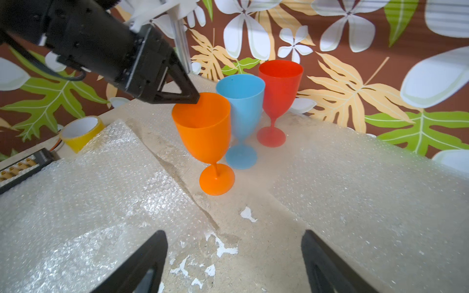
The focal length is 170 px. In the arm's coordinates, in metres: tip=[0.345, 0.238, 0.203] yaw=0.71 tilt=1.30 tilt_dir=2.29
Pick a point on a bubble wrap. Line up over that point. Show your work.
Bubble wrap: pixel (82, 214)
Spot straight below the gripper: below the image
Offset right in the image ~ -0.294 m
Offset up in the image ~ 0.110 m
Image right, in the arm's axes = (cos(yaw), sin(yaw)) = (cos(0.71), sin(0.71)) = (0.758, 0.652)
Image up, in the arm's axes = (-sin(yaw), cos(yaw)) = (-0.652, 0.758)
Move = offset right * image right + offset up * image up = -0.294 * (0.758, 0.652) + 0.110 * (-0.652, 0.758) = (-0.295, -0.108) m
Goal = tip + move = (0.345, 0.238) + (-0.295, -0.108) = (0.050, 0.130) m
Distance to move = sqrt((-0.295)**2 + (-0.108)**2) = 0.314 m
Already lined up (within 0.02 m)? 0.314 >= 0.02, so no
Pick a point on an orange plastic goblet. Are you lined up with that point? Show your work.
Orange plastic goblet: pixel (217, 180)
Spot straight below the gripper: below the image
Offset right in the image ~ -0.041 m
Offset up in the image ~ 0.175 m
Image right, in the arm's axes = (cos(yaw), sin(yaw)) = (cos(0.71), sin(0.71)) = (0.758, 0.652)
Image up, in the arm's axes = (-sin(yaw), cos(yaw)) = (-0.652, 0.758)
Move = offset right * image right + offset up * image up = -0.041 * (0.758, 0.652) + 0.175 * (-0.652, 0.758) = (-0.145, 0.106) m
Goal = tip + move = (0.345, 0.238) + (-0.145, 0.106) = (0.200, 0.344) m
Distance to move = sqrt((-0.145)**2 + 0.106**2) = 0.180 m
Lined up (within 0.02 m)? 0.180 >= 0.02, so no
